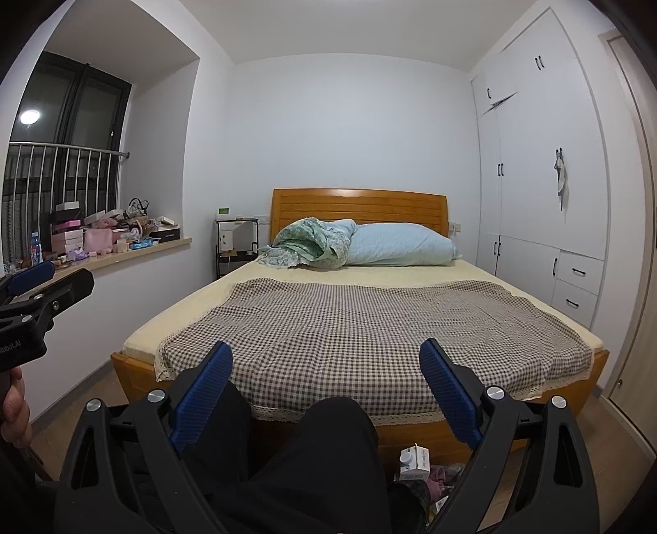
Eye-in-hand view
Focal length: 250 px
Q: What's the distance from my viewpoint to the small white carton located at [415, 459] in m?
A: 0.43 m
Q: For the point at [412, 445] and the point at [497, 178], whose distance to the camera is larger?
A: The point at [497, 178]
Q: The small white carton located at [415, 459] to the point at [412, 445], how far in m?
A: 0.10 m
Q: Give me the depth of the point at [235, 233]. Measure in m.
A: 2.25 m
Q: From the camera's viewpoint, is the point at [484, 235] closer in than the point at [183, 359]? Write 1 for yes and 0 for no.
A: 0
